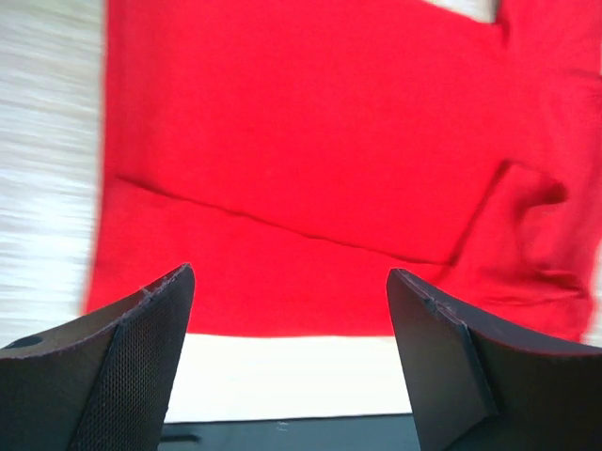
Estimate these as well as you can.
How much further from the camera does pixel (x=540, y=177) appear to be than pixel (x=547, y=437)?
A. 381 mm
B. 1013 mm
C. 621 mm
A
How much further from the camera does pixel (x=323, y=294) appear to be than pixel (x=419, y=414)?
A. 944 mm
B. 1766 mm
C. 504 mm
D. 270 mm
D
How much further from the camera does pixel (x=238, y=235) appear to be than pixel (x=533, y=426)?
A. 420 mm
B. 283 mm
B
